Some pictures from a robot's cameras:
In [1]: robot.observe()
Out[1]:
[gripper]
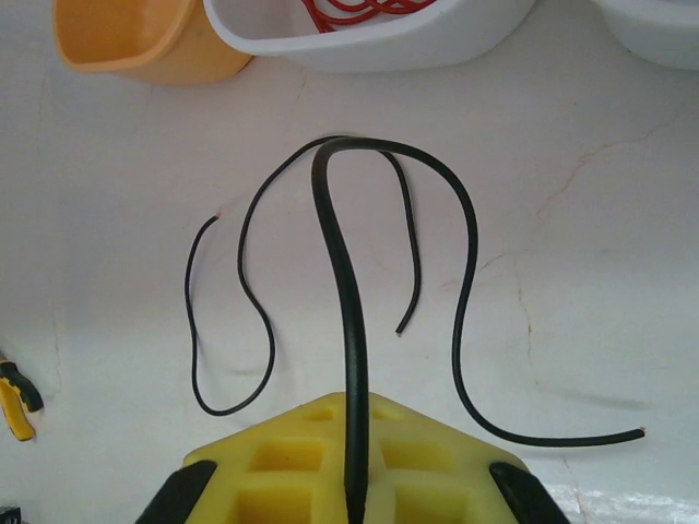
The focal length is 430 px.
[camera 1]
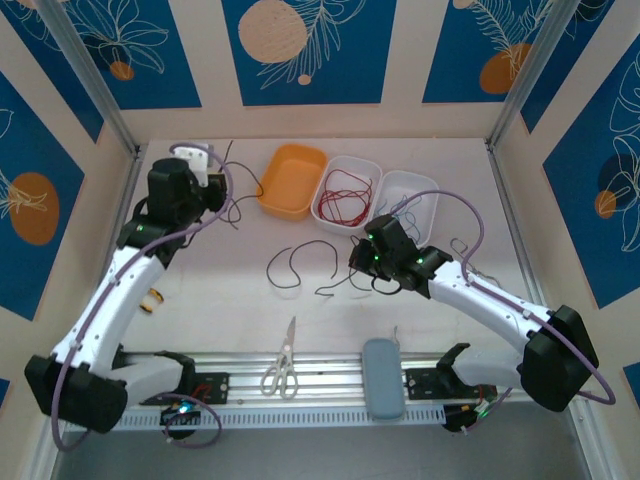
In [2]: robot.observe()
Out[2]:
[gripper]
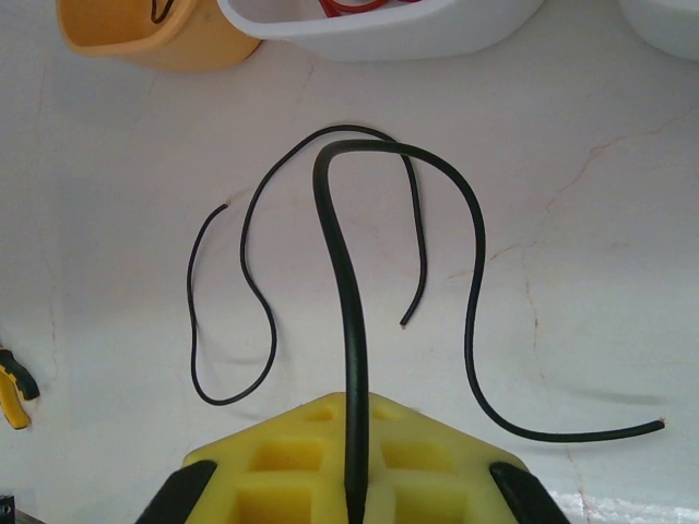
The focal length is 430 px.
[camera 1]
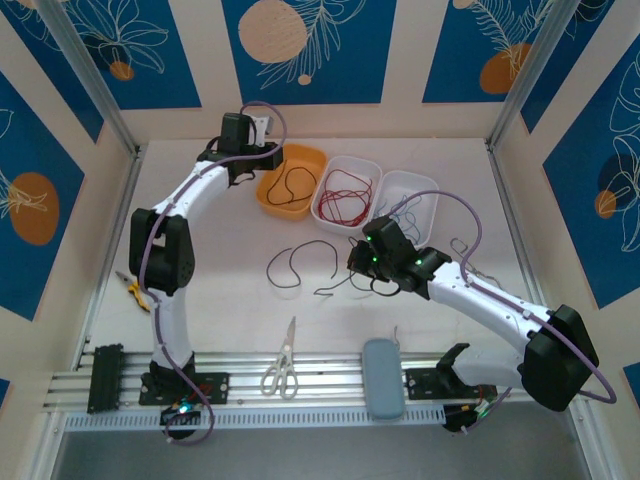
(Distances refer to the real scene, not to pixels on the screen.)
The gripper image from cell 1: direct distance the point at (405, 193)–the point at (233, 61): 14.5 cm
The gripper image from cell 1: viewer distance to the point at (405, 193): 22.0 cm
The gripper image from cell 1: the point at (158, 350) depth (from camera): 34.1 cm
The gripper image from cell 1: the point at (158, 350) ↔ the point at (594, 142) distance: 32.5 cm
